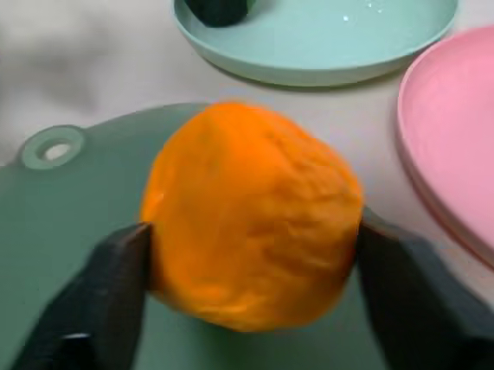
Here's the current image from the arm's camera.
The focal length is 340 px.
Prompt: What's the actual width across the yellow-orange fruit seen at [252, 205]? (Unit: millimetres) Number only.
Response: 61

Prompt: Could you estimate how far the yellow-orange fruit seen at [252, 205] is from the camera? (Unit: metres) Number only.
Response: 0.075

